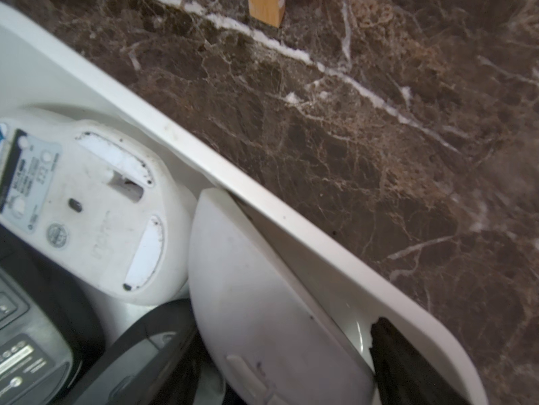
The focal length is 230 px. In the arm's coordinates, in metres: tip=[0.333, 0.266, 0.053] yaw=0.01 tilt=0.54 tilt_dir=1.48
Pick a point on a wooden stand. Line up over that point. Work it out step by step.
Wooden stand: at (274, 14)
Where the gripper would land: (280, 299)
Gap right in the picture ≈ -0.006 m
Gap up in the picture ≈ 0.153 m
Picture right, in the arm's axes = (cos(yaw), sin(yaw)) = (cos(0.01), sin(0.01)) = (1.000, 0.010)
Picture up, in the arm's axes = (-sin(yaw), cos(yaw)) = (-0.010, 1.000)
Move = gap right * picture right + gap up * picture up = -0.006 * (1.000, 0.010) + 0.153 * (-0.010, 1.000) = (-0.008, 0.153) m
Target = tip + move = (0.333, 0.266) + (-0.008, 0.153) = (0.325, 0.419) m
Length of the move = sqrt((-0.008)^2 + 0.153^2) = 0.153 m
Lined up before the move (within 0.02 m)? 0.153 >= 0.02, so no
